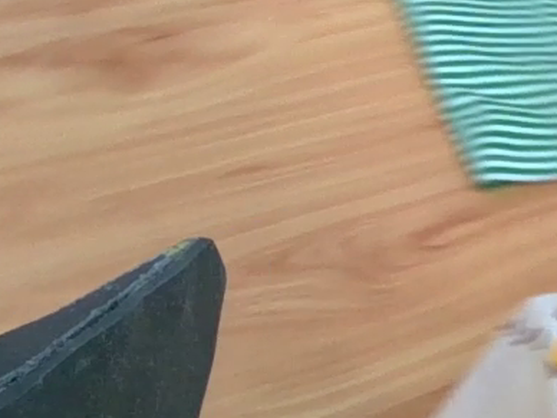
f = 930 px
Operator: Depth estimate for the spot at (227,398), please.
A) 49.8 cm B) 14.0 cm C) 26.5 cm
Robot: A
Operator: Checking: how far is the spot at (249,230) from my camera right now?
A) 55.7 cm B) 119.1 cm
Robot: A
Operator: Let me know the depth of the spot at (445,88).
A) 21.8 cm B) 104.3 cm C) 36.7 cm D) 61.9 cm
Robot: D
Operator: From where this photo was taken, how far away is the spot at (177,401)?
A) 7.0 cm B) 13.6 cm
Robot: B
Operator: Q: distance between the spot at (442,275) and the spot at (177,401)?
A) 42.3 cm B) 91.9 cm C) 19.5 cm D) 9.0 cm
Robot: A
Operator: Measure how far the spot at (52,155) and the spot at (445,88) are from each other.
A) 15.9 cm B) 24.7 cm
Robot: B
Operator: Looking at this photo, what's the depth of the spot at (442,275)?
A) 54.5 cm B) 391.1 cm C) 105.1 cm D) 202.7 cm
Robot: A
